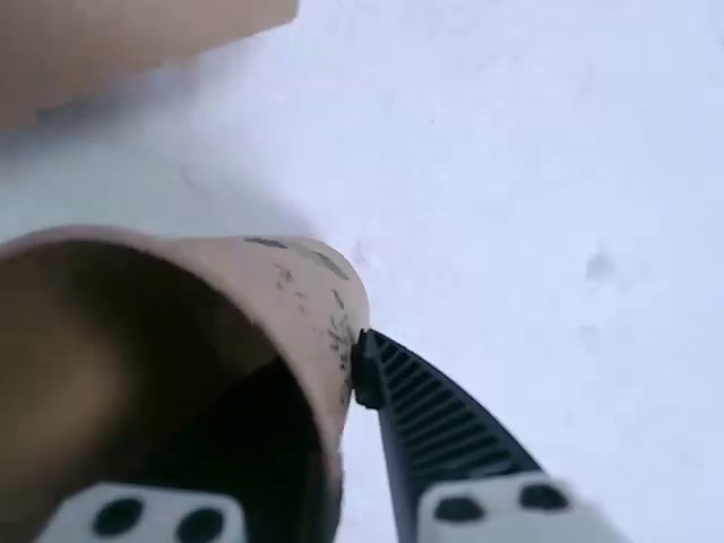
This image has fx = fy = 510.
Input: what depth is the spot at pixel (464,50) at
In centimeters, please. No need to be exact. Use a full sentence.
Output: Measured from the camera, the spot at pixel (464,50) is 17 centimeters away.
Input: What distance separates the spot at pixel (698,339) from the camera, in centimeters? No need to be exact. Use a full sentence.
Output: Seen from the camera, the spot at pixel (698,339) lies at a depth of 22 centimeters.
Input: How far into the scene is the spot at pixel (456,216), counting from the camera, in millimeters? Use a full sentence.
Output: Looking through the camera, the spot at pixel (456,216) is about 185 millimeters away.
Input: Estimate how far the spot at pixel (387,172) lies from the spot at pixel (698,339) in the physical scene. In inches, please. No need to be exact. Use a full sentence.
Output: Measured in 3D, the distance from the spot at pixel (698,339) to the spot at pixel (387,172) is 6 inches.
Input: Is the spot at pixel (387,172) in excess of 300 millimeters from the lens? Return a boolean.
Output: False
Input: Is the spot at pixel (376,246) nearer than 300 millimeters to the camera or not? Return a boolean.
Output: True
